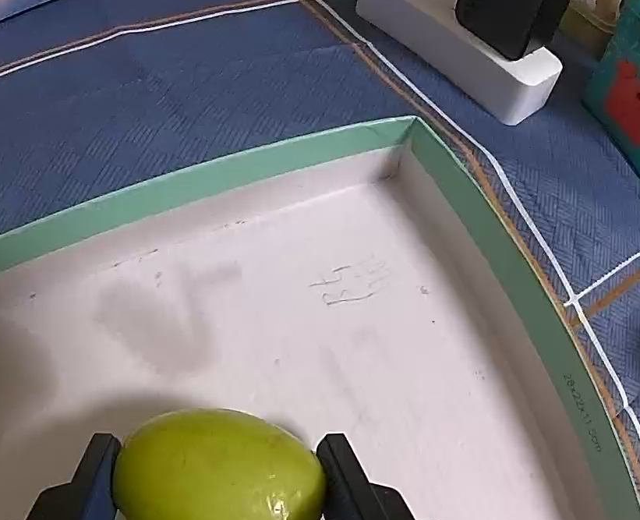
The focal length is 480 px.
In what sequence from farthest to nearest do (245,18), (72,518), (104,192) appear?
(245,18), (104,192), (72,518)

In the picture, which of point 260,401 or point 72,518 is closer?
point 72,518

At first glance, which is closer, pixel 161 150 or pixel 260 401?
pixel 260 401

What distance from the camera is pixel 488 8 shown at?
190 mm

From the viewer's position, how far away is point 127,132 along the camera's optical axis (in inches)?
6.93

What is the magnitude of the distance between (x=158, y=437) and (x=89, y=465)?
0.054ft

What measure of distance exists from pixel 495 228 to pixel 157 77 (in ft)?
0.508

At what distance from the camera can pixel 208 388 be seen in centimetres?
13.2

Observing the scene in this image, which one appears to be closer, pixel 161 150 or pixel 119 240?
pixel 119 240

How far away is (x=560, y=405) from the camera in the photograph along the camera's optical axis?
131 millimetres

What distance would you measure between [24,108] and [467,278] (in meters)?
0.197

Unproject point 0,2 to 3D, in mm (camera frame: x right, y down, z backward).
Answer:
(-184, -172, -218)

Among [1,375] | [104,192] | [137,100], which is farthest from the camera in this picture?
[137,100]

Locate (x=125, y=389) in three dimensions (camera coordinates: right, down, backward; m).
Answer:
(-0.056, 0.038, -0.128)

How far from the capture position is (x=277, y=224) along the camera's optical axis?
0.164 meters

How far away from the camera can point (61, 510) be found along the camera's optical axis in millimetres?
69

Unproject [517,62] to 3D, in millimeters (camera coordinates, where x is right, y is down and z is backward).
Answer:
(98, -95, -202)

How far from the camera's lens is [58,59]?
0.663 feet

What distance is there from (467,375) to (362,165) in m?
0.080

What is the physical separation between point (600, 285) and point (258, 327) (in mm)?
139

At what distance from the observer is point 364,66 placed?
0.221m

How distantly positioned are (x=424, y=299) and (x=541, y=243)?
61mm

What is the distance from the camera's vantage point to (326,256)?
0.525 ft
